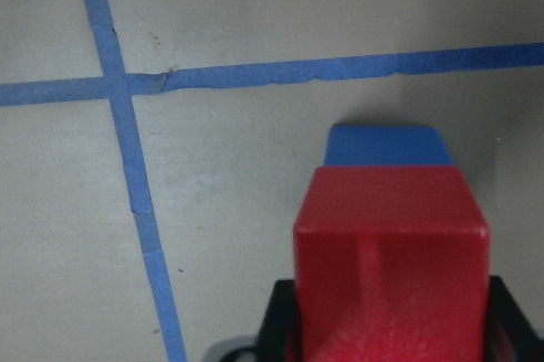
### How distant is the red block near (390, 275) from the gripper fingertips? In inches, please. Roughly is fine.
About 1 inch.

